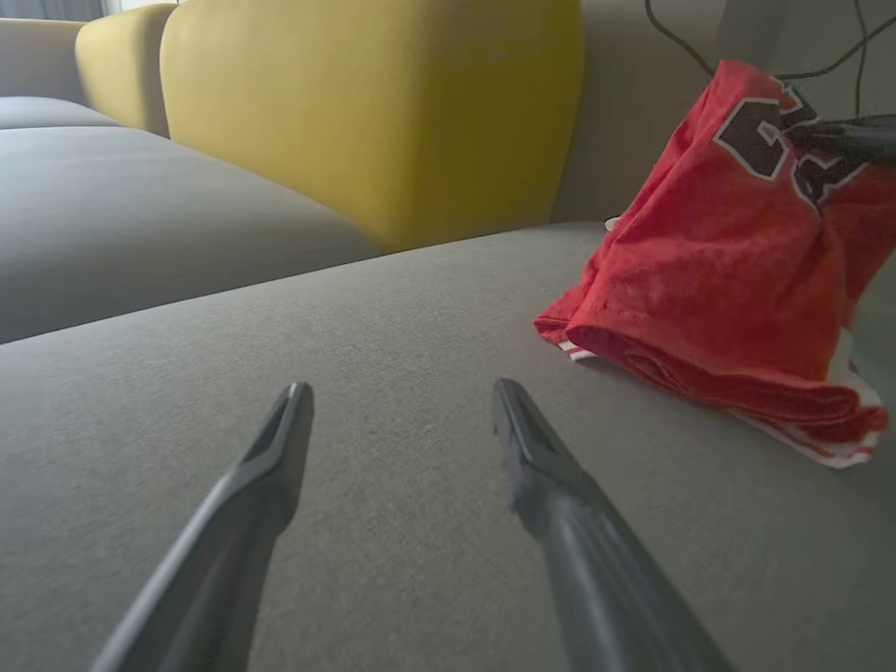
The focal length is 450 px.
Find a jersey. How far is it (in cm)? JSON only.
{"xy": [727, 272], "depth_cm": 23.8}
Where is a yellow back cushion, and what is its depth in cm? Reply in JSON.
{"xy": [372, 104], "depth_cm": 61.1}
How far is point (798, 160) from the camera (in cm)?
24.7
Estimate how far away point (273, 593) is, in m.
0.146
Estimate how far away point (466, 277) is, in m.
0.400
